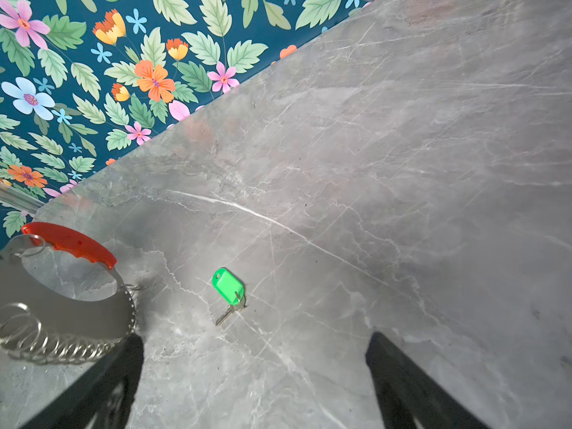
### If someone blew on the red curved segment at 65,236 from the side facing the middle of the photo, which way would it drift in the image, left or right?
Left

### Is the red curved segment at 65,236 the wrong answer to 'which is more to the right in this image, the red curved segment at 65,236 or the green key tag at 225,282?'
Yes

